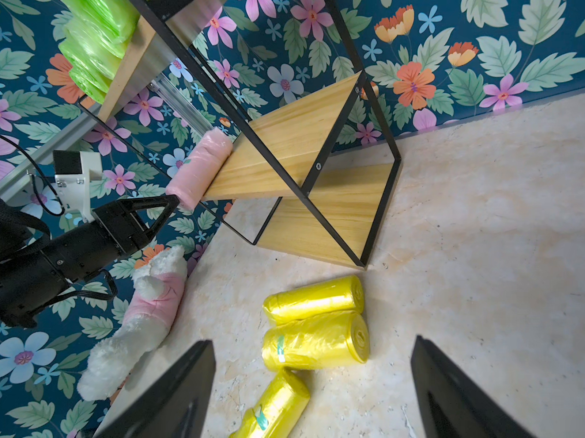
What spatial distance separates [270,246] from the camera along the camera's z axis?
1.738 ft

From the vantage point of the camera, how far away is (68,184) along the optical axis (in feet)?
1.01

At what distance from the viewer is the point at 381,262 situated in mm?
353

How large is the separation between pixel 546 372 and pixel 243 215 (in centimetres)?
62.8

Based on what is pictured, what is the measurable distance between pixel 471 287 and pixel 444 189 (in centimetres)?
14.8

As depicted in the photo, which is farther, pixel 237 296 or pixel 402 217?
pixel 237 296

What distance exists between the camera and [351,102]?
31.2 cm

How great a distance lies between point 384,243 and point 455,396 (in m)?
0.32

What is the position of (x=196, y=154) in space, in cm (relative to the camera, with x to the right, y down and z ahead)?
(-16.3, -10.3, 42.7)

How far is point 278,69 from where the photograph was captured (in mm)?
533

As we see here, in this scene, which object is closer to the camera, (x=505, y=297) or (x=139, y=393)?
(x=505, y=297)

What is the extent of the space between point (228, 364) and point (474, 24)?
61.8 centimetres

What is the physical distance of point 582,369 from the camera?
7.35 inches

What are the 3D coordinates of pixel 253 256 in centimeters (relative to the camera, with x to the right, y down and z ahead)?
(-8.5, 7.7, 55.7)

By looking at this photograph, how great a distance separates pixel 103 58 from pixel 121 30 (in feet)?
0.32

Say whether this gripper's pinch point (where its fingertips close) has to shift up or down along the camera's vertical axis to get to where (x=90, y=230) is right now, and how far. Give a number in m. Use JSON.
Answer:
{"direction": "up", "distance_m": 0.036}

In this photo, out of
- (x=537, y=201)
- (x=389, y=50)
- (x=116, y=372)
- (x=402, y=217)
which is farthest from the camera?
(x=116, y=372)

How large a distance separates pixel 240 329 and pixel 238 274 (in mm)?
126

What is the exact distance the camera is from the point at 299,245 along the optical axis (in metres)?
0.47

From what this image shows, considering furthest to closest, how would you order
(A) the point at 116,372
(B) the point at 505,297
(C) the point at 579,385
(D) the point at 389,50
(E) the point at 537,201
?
(A) the point at 116,372 → (D) the point at 389,50 → (E) the point at 537,201 → (B) the point at 505,297 → (C) the point at 579,385

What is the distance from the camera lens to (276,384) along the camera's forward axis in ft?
0.96

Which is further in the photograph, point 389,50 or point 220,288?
point 220,288

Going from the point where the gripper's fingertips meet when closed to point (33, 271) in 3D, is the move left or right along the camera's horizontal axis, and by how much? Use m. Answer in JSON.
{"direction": "left", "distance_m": 0.266}

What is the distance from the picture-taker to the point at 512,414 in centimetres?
19.9

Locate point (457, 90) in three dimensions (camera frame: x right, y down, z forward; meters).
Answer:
(0.286, -0.208, 0.405)

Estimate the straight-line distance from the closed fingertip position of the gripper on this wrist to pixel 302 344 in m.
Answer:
0.22

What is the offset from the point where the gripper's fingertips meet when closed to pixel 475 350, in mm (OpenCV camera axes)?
(175, 73, 139)
